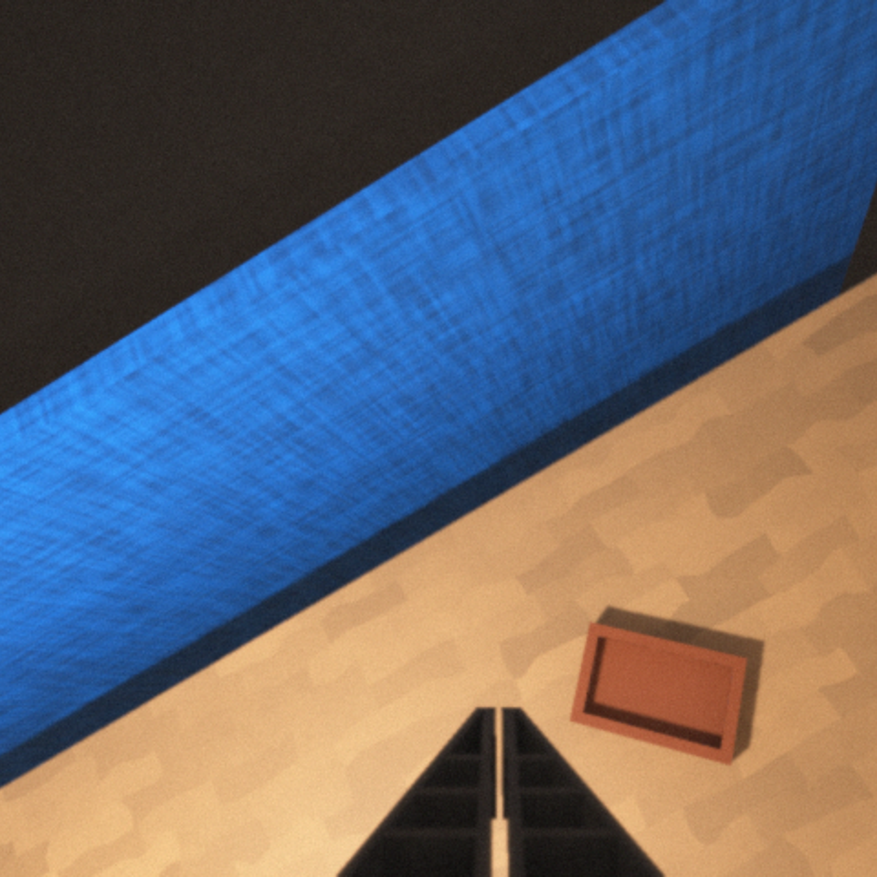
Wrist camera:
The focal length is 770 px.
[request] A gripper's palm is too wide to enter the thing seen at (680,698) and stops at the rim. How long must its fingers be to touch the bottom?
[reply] 0.9cm
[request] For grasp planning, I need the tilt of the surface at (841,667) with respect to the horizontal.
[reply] 0°
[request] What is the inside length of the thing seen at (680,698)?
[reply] 7.0cm
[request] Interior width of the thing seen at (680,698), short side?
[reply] 4.0cm
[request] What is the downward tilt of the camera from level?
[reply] 63°
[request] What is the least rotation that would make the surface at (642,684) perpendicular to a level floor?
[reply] 90°
